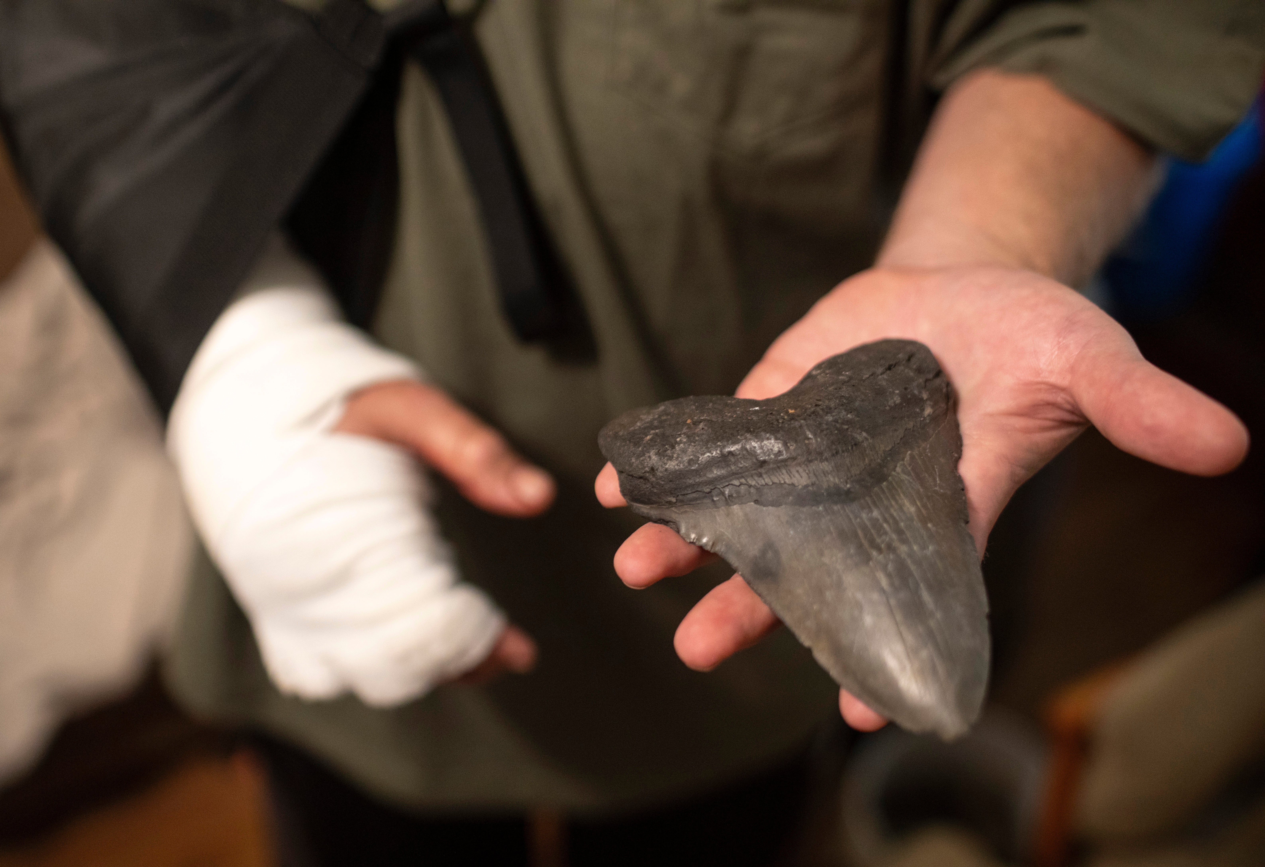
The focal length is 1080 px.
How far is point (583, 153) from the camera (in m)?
0.407
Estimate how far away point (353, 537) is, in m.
0.365
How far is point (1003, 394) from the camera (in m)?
0.326
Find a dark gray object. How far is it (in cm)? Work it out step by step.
Location: (834, 519)
Opposite edges: (712, 398), (986, 682)
Apparent size = √((986 - 712)² + (682 - 398)²) = 395 px
Physical size ≈ 12.0 cm
Distance = focal length · physical size / apparent size = 1080 · 12.0 / 395 = 32.8 cm
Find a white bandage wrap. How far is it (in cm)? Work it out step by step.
Location: (319, 500)
Opposite edges: (235, 303), (402, 701)
Apparent size = √((402 - 235)² + (701 - 303)²) = 432 px
Physical size ≈ 15.0 cm
Distance = focal length · physical size / apparent size = 1080 · 15.0 / 432 = 37.5 cm
